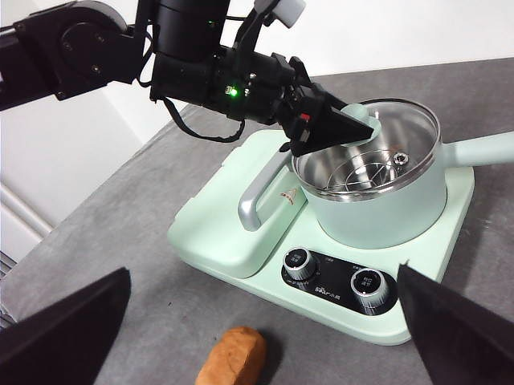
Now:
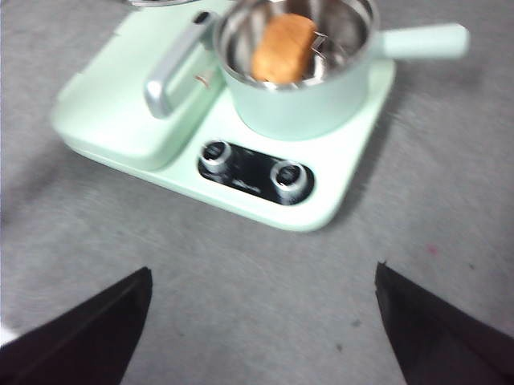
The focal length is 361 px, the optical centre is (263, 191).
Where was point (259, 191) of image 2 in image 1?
[340, 299]
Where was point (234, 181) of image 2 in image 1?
[316, 288]
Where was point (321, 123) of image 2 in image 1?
[400, 230]
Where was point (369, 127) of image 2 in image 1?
[453, 233]
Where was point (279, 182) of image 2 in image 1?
[360, 290]
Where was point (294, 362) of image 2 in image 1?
out of view
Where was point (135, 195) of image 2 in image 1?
[229, 302]
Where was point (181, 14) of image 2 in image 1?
[273, 145]
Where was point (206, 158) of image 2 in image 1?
[290, 265]
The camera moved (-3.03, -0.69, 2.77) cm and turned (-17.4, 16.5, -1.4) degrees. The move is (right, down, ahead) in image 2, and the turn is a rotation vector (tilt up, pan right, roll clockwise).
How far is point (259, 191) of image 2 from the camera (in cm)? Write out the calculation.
Same point in image 1: (340, 299)
Lens distortion: small
Without the rotation = (340, 299) rotated by (17.4, -16.5, 1.4) degrees = (232, 185)
Shift in x = 232 - 259 = -27 px
Pixels from centre = 232 - 263 = -31 px
Depth = (focal length · move right - pixels from centre · move ahead) / shift = (361 · (-3.03) - (-31) · 2.77) / (-27) = (-1093.83 - (-85.87)) / (-27) = -1007.96 / (-27) = 37.3 cm
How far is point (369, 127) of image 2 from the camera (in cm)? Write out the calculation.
Same point in image 1: (453, 233)
Lens distortion: small
Without the rotation = (453, 233) rotated by (17.4, -16.5, 1.4) degrees = (336, 126)
Shift in x = 336 - 369 = -33 px
Pixels from centre = 336 - 263 = 73 px
Depth = (focal length · move right - pixels from centre · move ahead) / shift = (361 · (-3.03) - 73 · 2.77) / (-33) = (-1093.83 - 202.21) / (-33) = -1296.04 / (-33) = 39.3 cm
